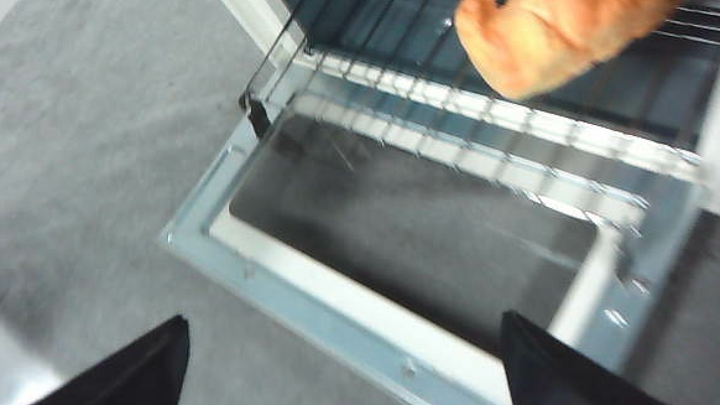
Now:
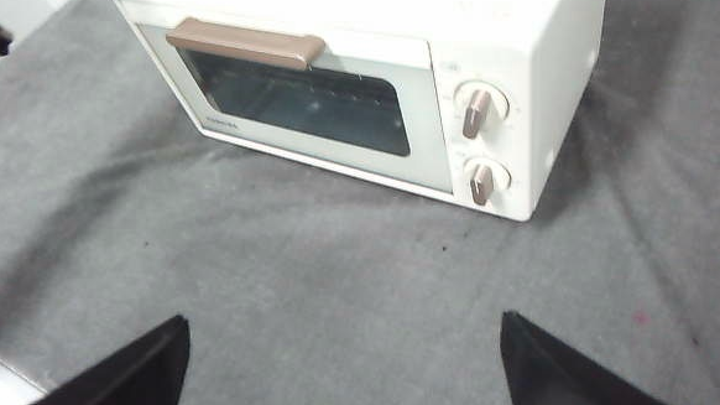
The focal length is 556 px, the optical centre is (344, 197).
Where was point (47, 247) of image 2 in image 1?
[101, 225]
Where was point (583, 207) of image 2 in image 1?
out of view
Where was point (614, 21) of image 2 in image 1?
out of view
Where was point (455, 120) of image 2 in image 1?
out of view
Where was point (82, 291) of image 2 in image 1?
[141, 293]
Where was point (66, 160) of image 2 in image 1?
[119, 103]
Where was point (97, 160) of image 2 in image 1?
[154, 104]
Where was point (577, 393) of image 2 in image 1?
on the gripper
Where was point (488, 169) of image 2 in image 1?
out of view
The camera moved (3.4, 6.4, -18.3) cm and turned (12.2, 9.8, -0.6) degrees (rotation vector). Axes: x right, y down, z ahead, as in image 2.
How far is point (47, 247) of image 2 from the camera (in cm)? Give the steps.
In image 1: (101, 225)
Lens distortion: small
With the camera's turn undone = (101, 225) rotated by (-12.2, -9.8, 0.6) degrees = (-36, 353)
Parallax in y = 353 - 247 = 106 px
Pixels from centre = 353 - 197 = 156 px
Depth = (focal length * move down - pixels from centre * move ahead) / parallax = (556 * 6.4 - 156 * (-18.3)) / 106 = (3558.4 - (-2854.8)) / 106 = 6413.2 / 106 = 60.5 cm
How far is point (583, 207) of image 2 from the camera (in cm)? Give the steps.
In image 1: out of view, so can't triangulate
Depth ≈ 47.7 cm
